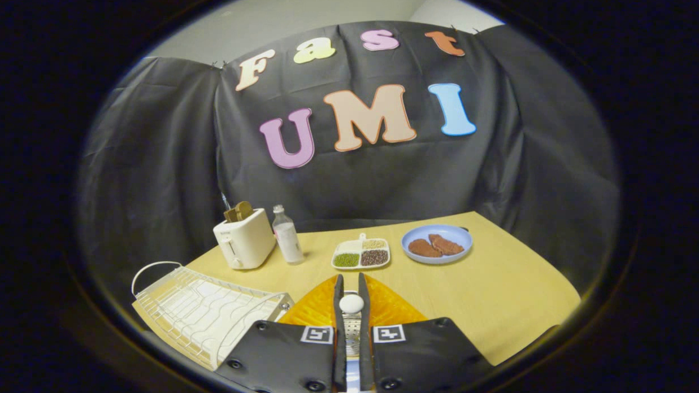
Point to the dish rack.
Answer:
(202, 311)

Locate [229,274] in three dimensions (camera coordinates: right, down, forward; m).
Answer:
(-0.400, 0.288, 0.464)

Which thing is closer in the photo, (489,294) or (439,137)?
(489,294)

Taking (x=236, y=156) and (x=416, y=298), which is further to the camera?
(x=236, y=156)

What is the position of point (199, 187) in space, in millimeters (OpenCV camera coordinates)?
(-912, -74, 848)

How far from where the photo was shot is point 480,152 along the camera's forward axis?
0.66 metres

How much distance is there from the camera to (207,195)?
0.90 m

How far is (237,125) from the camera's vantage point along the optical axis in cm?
90.8

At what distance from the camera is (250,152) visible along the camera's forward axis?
0.92m

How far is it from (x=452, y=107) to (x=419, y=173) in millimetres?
415

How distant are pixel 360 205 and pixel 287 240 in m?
0.44

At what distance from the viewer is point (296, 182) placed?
0.90m

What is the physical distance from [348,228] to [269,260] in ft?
1.45

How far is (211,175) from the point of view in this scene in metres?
0.94

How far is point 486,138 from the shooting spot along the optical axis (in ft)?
2.08

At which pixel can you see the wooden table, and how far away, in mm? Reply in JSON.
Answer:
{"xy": [495, 287], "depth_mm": 226}

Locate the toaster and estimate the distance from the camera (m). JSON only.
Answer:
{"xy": [244, 238], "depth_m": 0.473}

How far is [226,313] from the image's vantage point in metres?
0.26

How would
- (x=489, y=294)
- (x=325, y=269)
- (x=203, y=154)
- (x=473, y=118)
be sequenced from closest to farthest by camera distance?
(x=489, y=294)
(x=325, y=269)
(x=473, y=118)
(x=203, y=154)

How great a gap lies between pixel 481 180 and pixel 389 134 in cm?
49.6
